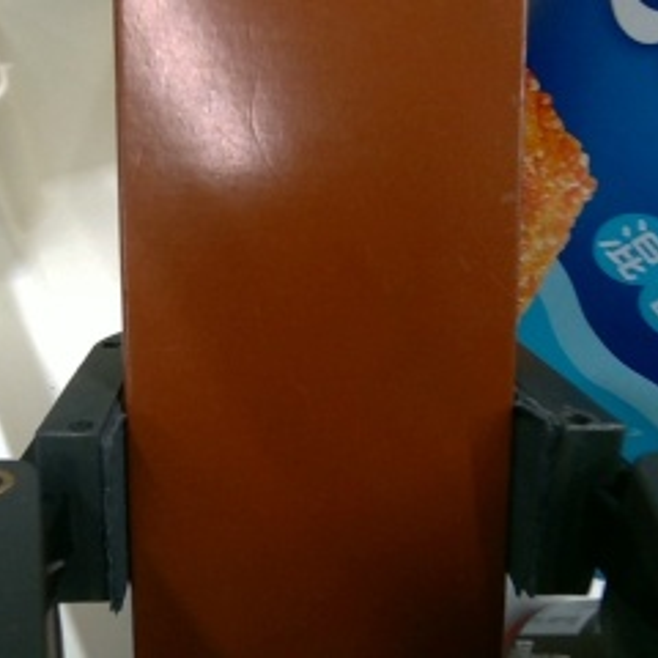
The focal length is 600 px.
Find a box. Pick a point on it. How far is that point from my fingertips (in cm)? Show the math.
Where the fingertips would meet: at (298, 364), depth ≈ 11.2 cm
Box: at (316, 313), depth ≈ 7.4 cm
Ahead = object depth − fingertip depth = 7.4 − 11.2 = -3.8 cm
Right of the fingertips ≈ -0.1 cm
Down from the fingertips ≈ -0.8 cm
Total distance = √(ahead² + right² + down²) = √((-3.8)² + (-0.1)² + (-0.8)²) = 3.9 cm
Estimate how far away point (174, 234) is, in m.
0.073
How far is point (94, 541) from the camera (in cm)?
7.0
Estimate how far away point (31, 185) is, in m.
0.211
